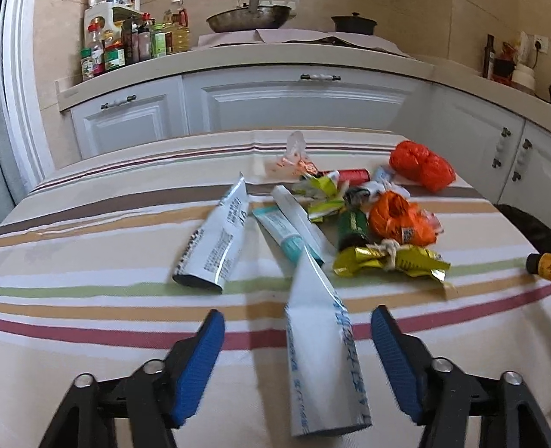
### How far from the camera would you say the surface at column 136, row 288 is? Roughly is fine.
About 169mm.

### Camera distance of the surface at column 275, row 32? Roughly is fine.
681mm.

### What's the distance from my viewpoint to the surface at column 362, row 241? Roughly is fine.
About 177mm from the camera.

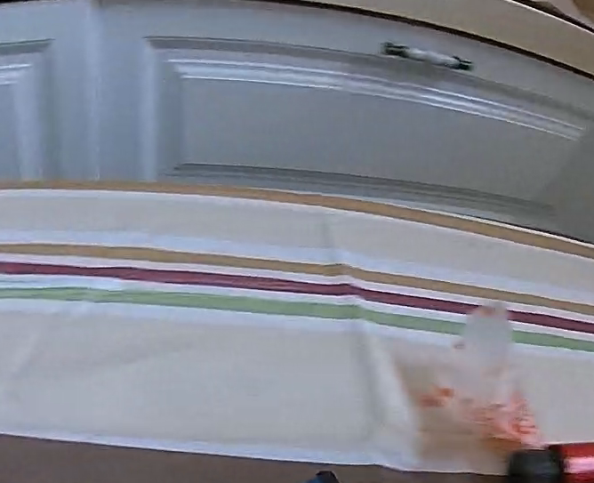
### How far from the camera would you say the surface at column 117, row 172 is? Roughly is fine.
About 671mm.

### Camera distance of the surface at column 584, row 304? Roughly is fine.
353mm.

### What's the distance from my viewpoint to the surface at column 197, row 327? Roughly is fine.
About 251mm from the camera.

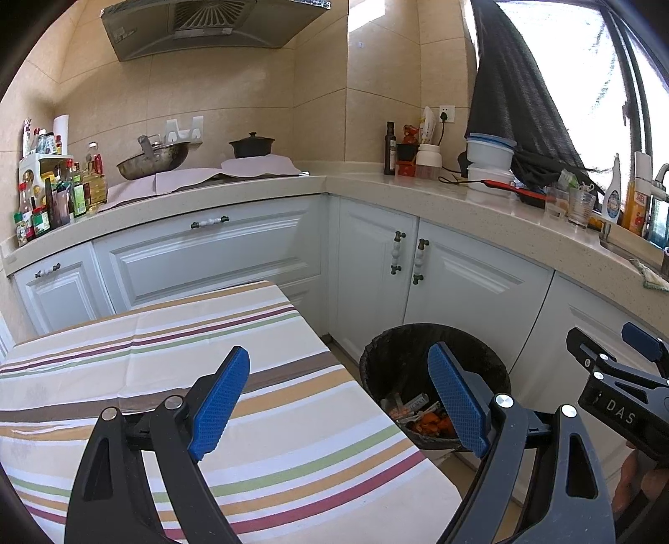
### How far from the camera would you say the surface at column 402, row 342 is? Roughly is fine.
About 497mm.

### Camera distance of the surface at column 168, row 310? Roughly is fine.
406mm.

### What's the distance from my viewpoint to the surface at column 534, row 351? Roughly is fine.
About 392mm from the camera.

